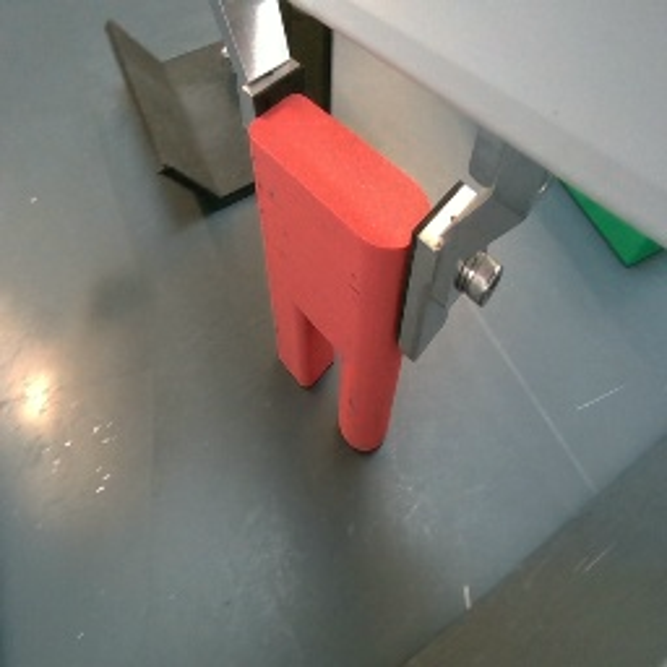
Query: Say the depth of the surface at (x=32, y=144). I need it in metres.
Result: 0.27
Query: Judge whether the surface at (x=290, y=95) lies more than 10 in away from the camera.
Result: no
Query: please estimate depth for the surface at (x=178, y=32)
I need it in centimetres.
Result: 33
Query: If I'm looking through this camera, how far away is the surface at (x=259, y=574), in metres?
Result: 0.17
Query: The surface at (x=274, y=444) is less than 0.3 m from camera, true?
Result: yes
